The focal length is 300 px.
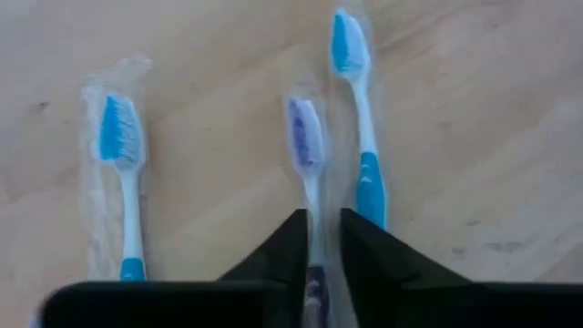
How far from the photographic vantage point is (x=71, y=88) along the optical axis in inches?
5.53

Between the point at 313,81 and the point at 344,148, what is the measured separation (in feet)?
0.121

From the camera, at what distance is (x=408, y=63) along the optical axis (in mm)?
145

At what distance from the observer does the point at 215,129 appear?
0.135 metres

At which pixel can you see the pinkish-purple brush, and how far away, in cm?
(306, 145), 12.4 cm

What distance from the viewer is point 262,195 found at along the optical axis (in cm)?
12.4

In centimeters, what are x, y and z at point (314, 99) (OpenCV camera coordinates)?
(0.9, -3.1, 13.5)

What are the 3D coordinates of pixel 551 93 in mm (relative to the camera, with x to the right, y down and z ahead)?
(124, -35, 141)

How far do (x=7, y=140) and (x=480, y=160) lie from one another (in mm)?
214

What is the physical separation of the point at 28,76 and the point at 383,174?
17.5cm

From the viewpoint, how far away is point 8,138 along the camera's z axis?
5.24 inches

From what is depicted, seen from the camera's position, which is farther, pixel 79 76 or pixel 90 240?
pixel 79 76

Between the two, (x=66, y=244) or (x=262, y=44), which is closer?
(x=66, y=244)

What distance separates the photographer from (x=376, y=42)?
0.149 meters

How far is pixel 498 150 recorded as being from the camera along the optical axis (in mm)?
133

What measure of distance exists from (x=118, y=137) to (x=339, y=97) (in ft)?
0.309

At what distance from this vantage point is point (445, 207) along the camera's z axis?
0.125 metres

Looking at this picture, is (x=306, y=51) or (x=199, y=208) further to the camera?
(x=306, y=51)
